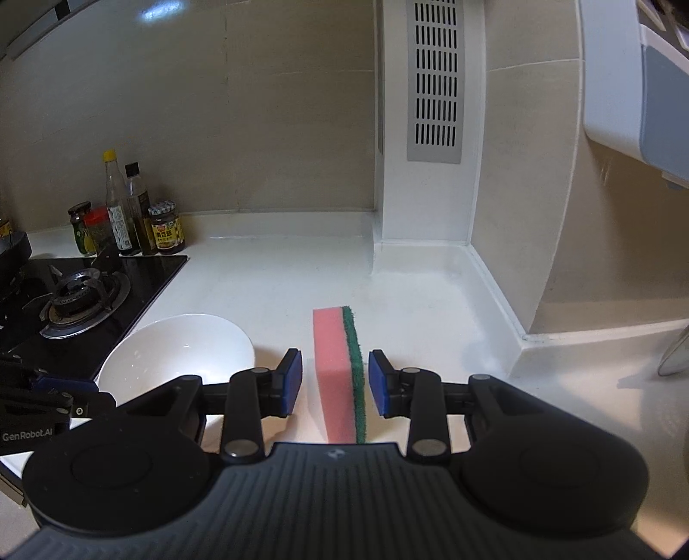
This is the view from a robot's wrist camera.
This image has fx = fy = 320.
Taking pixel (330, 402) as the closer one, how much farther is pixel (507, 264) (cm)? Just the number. 13.2
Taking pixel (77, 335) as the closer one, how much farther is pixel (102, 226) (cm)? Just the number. 19.8
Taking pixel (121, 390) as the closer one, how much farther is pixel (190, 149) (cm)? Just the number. 32.1
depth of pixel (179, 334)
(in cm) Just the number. 32.0
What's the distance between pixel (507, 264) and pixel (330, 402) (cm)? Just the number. 27.9
